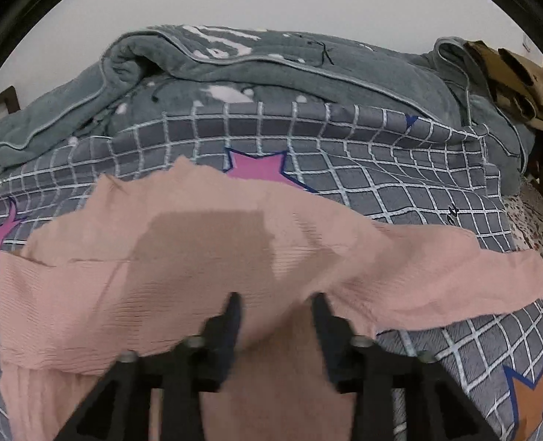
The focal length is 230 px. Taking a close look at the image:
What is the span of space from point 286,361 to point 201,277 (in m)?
0.085

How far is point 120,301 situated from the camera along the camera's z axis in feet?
0.454

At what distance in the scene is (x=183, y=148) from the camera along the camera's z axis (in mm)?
287

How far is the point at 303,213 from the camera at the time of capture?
0.212 m

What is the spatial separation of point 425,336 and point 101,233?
0.303 m

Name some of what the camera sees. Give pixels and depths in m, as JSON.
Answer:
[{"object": "bunched grey blanket", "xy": [281, 81], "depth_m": 0.281}]

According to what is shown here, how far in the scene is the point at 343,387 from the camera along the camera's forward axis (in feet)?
0.194

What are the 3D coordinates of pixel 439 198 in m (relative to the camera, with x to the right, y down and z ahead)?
(0.228, -0.036, 0.247)

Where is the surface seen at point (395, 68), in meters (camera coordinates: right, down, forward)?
(0.225, -0.292, 0.305)

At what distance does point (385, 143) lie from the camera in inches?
12.22

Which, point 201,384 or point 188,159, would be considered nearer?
point 201,384

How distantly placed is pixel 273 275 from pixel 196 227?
0.080 meters

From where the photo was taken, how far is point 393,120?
26.6 centimetres

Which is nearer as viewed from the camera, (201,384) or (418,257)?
(201,384)

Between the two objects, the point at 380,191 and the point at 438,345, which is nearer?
the point at 438,345

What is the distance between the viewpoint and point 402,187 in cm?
25.1

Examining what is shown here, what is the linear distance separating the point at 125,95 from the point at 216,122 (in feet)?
0.563

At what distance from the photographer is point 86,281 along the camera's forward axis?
145 mm
